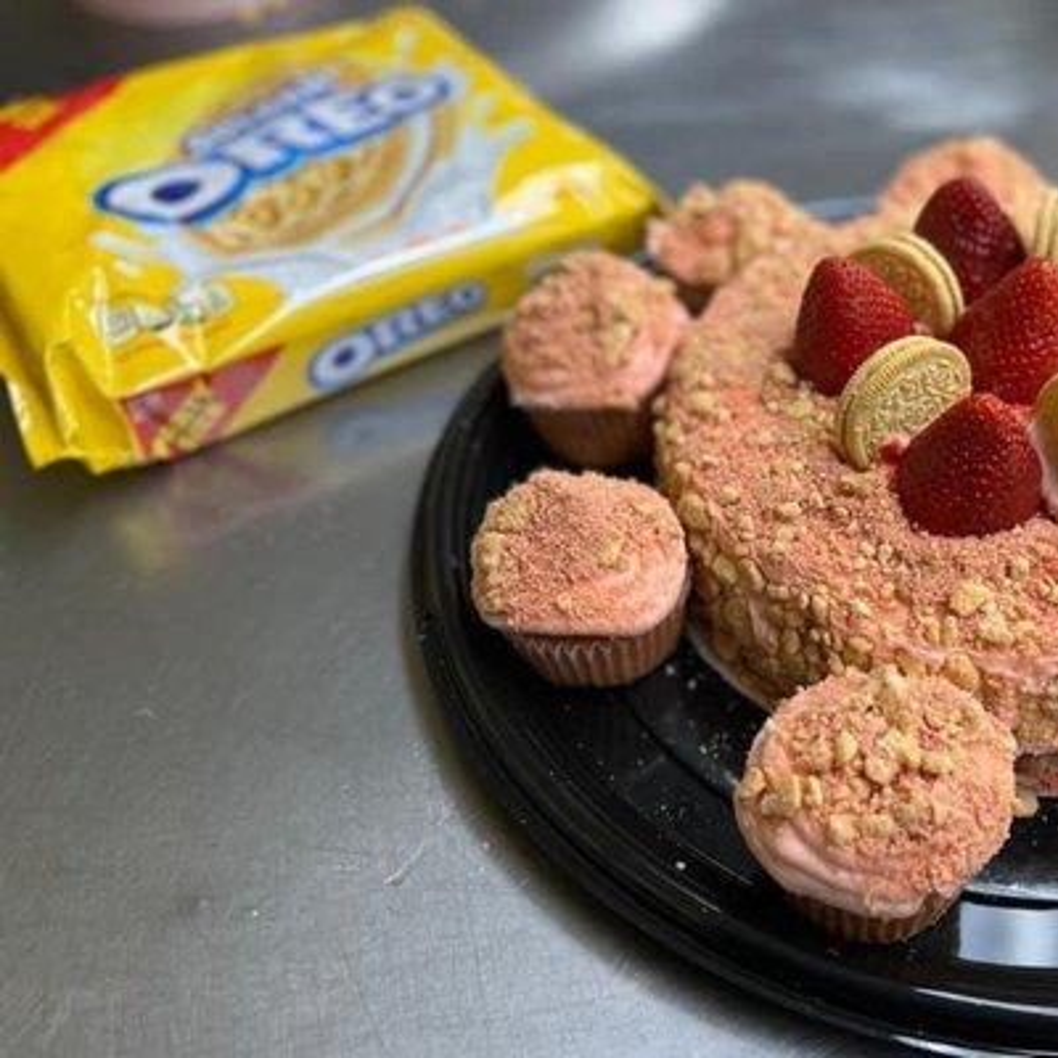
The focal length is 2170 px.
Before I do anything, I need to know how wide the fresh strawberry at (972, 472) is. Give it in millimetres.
40 mm.

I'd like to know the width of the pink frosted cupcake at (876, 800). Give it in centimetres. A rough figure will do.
7 cm.

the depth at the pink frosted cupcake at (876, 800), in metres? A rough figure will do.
0.55 m.

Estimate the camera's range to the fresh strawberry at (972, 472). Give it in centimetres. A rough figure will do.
59 cm.

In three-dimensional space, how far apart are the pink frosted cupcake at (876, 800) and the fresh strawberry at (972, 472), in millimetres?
98 mm.

